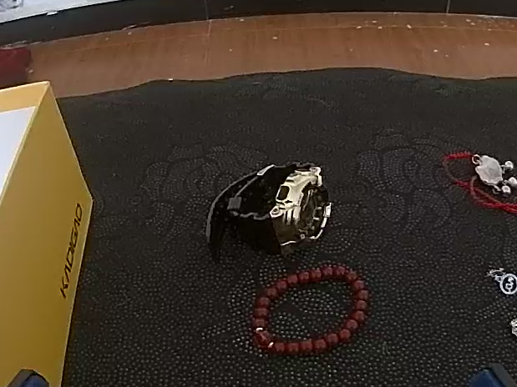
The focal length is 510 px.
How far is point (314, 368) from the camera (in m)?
0.279
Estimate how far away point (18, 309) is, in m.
0.233
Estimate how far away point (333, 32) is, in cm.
146.2
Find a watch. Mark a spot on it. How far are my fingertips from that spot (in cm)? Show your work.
Where the fingertips would meet: pixel (253, 360), depth ≈ 13.1 cm
Watch: pixel (279, 212), depth ≈ 30.5 cm
Ahead = object depth - fingertip depth = 30.5 - 13.1 = 17.4 cm
Right of the fingertips ≈ 1.5 cm
Down from the fingertips ≈ -4.3 cm
Distance = sqrt(ahead^2 + right^2 + down^2) = sqrt(17.4^2 + 1.5^2 + (-4.3)^2) = 18.0 cm
